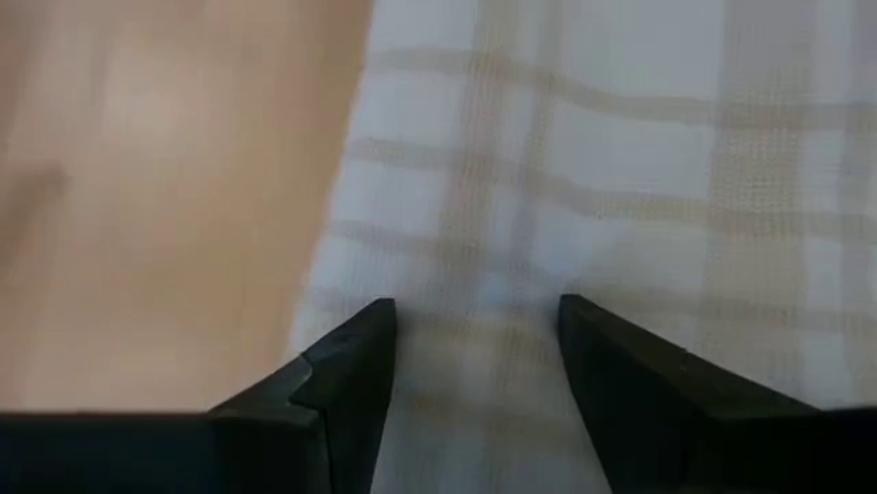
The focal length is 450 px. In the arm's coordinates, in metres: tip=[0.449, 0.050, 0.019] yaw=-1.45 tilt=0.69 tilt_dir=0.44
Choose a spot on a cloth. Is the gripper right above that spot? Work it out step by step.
Cloth: pixel (610, 151)
Where the gripper would land: (486, 328)
Error right in the picture ≈ 0.038 m
Error up in the picture ≈ 0.051 m
Picture right, in the arm's axes = (cos(yaw), sin(yaw)) = (cos(-1.45), sin(-1.45)) = (0.121, -0.993)
Picture up, in the arm's axes = (-sin(yaw), cos(yaw)) = (0.993, 0.121)
Move = error right * picture right + error up * picture up = 0.038 * (0.121, -0.993) + 0.051 * (0.993, 0.121) = (0.055, -0.032) m
Target = tip + move = (0.449, 0.050) + (0.055, -0.032) = (0.504, 0.018) m
Distance to move = sqrt(0.055^2 + (-0.032)^2) = 0.064 m
Lined up (within 0.02 m)? 0.064 >= 0.02, so no
